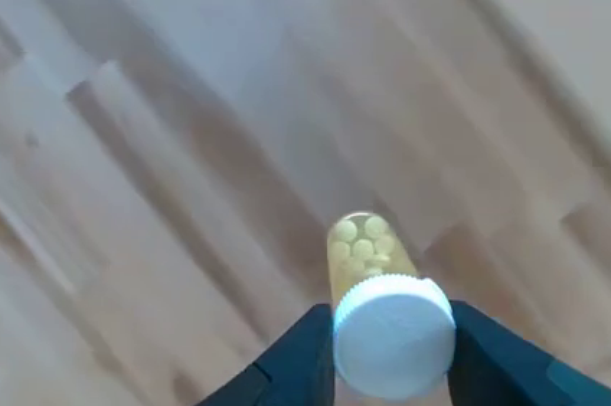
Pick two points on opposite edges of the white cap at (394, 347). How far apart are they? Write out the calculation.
Actual span ≈ 2.6 cm
Endpoints: (394, 275), (394, 399)
Span in the image = 399 − 275 = 124 px
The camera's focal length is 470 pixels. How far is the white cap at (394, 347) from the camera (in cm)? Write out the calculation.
Depth = focal length × actual span / span in the image = 470 × 2.6 / 124 = 9.9 cm
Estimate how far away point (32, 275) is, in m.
0.332
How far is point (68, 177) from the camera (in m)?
0.331
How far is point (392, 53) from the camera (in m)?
0.334
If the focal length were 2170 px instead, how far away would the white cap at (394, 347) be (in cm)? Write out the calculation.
Depth = focal length × actual span / span in the image = 2170 × 2.6 / 124 = 45.5 cm
